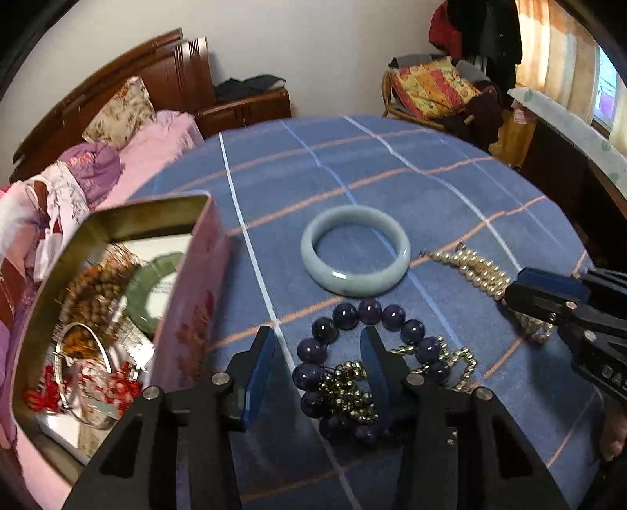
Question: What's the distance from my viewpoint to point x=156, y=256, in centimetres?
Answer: It's roughly 16.3 cm from the lens.

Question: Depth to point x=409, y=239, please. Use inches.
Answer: That's 6.6 in.

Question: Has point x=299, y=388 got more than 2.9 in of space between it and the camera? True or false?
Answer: true

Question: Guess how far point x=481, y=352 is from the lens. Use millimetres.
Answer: Around 113 mm.

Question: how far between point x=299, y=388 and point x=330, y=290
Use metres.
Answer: Roughly 0.059 m in a straight line.

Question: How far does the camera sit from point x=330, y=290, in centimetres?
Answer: 14.1 cm or so.

